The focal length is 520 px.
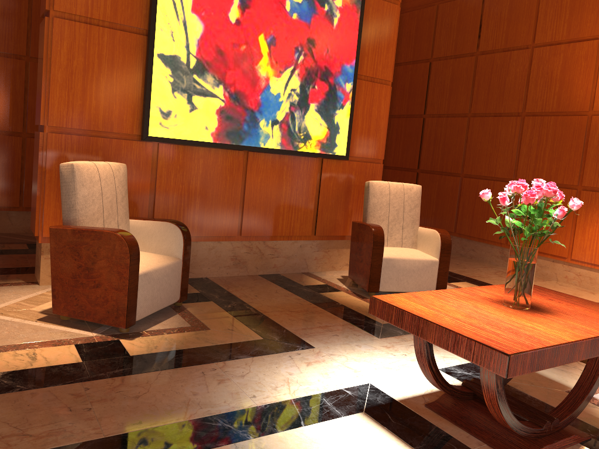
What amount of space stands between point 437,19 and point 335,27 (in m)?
3.24

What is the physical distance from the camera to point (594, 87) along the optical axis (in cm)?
552

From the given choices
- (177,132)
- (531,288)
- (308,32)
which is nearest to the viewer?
(531,288)

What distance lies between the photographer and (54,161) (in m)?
3.72

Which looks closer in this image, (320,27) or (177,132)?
(177,132)

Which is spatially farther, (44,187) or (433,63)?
(433,63)

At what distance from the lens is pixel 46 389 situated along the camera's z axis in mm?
2295

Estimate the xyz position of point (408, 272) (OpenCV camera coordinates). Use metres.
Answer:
(0.92, 0.59, 4.41)

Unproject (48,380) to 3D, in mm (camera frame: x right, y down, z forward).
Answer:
(-1148, 811, 2373)

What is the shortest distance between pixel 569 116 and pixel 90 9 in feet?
16.1

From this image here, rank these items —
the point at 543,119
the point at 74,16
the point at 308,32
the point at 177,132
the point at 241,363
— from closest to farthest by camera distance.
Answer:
the point at 241,363, the point at 74,16, the point at 177,132, the point at 308,32, the point at 543,119

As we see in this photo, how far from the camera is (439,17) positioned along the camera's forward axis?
7.36m

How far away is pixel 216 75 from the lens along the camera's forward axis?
422cm

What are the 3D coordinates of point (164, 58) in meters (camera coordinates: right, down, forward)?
(-1.04, -1.12, 3.98)

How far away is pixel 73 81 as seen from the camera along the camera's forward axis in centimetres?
372

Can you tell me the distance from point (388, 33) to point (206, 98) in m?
2.10

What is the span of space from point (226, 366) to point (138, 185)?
6.22ft

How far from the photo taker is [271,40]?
4.44 meters

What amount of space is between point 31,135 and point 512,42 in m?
5.68

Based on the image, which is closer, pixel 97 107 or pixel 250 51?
pixel 97 107

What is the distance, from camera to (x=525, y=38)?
6201mm

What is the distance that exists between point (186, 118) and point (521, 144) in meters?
4.12

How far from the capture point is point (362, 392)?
256cm
